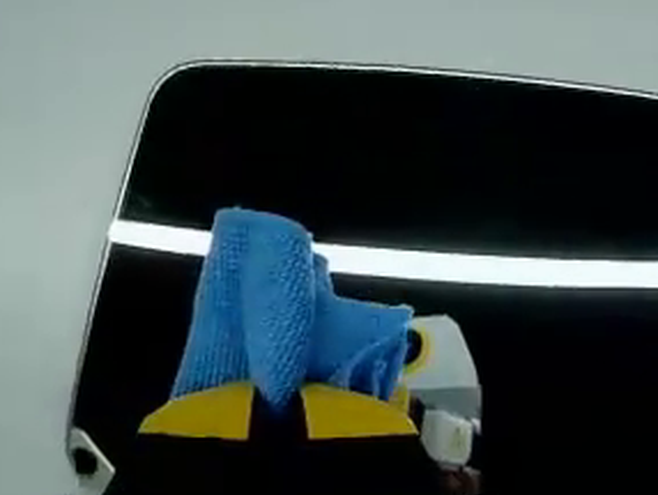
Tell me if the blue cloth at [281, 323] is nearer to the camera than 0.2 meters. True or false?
True
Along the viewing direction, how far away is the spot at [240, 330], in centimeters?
That's 11 centimeters.
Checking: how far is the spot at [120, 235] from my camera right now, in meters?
It's 0.15 meters away.
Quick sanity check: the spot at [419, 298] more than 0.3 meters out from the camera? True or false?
False
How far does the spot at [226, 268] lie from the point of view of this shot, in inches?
Roughly 5 inches from the viewpoint.
